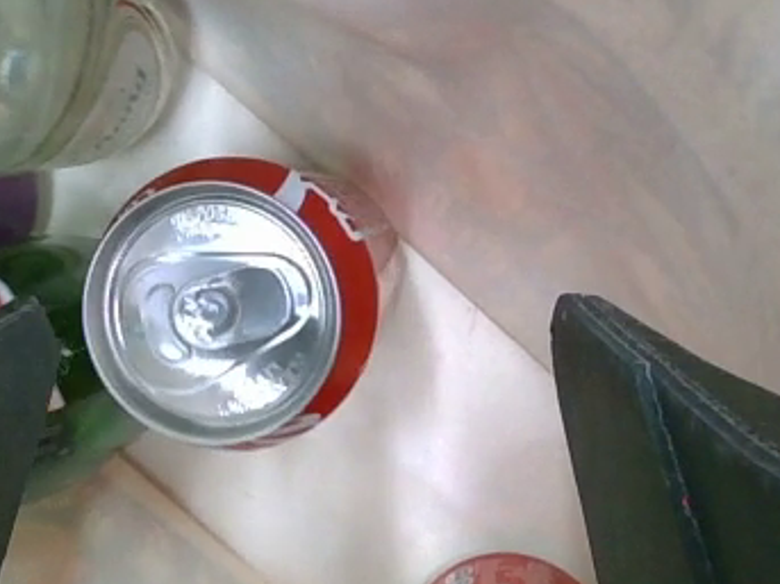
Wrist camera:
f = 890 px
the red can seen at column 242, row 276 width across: 0.06 m
